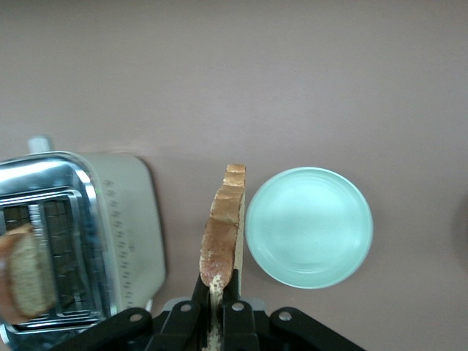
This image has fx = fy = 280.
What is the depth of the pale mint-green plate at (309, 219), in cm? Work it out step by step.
True size ≈ 19.8 cm
Edges: (302, 288), (315, 168)
Size in pixels = √((315 - 302)² + (288 - 168)²) = 121 px
Distance from the camera = focal length · true size / size in pixels = 280 · 19.8 / 121 = 45.8 cm
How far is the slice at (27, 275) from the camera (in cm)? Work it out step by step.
True size ≈ 10.5 cm
Edges: (27, 224), (27, 320)
Size in pixels = 320 - 224 = 96 px
Distance from the camera = focal length · true size / size in pixels = 280 · 10.5 / 96 = 30.6 cm
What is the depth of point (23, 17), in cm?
49.8
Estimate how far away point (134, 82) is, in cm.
48.7
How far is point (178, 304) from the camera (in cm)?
11.9
